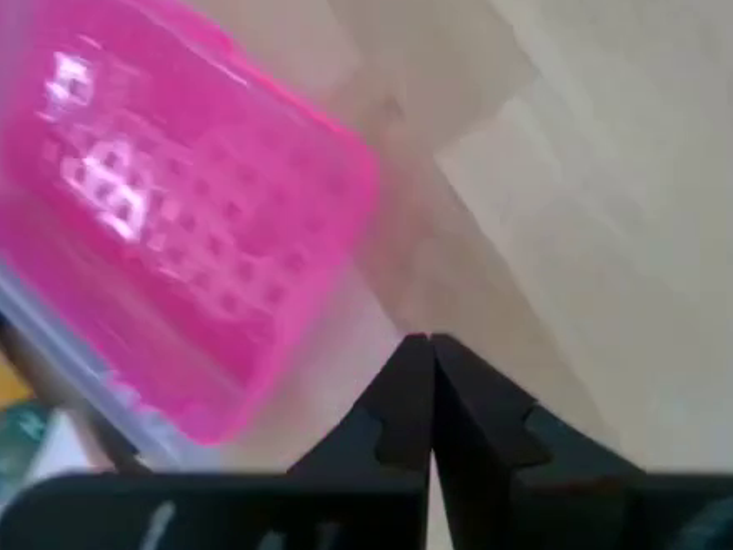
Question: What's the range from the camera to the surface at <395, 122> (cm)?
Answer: Roughly 20.4cm.

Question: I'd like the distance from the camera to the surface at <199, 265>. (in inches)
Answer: Roughly 9.3in.

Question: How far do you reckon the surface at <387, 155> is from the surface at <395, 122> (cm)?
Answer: Roughly 1.3cm.

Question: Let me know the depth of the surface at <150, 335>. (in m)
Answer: Roughly 0.241m.

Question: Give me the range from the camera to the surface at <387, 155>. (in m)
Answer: Roughly 0.206m.

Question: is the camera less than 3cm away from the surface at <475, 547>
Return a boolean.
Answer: False

